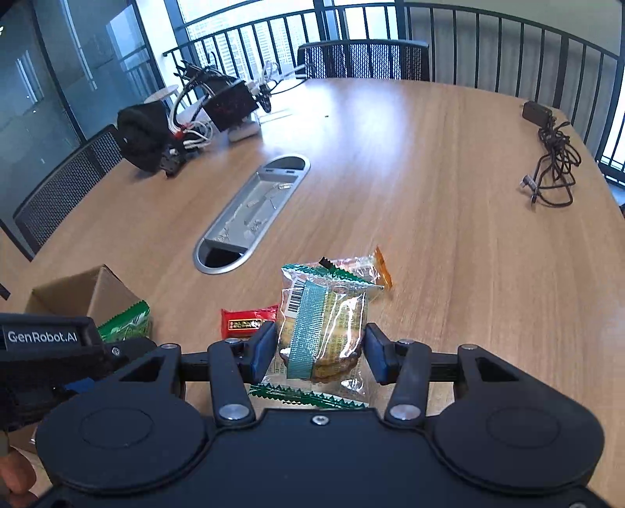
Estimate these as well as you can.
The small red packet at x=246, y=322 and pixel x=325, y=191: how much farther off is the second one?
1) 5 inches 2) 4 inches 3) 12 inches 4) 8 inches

1) 5 inches

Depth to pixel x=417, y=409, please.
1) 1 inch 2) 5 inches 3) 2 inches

3) 2 inches

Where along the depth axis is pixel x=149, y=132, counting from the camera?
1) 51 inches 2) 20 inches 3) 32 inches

2) 20 inches

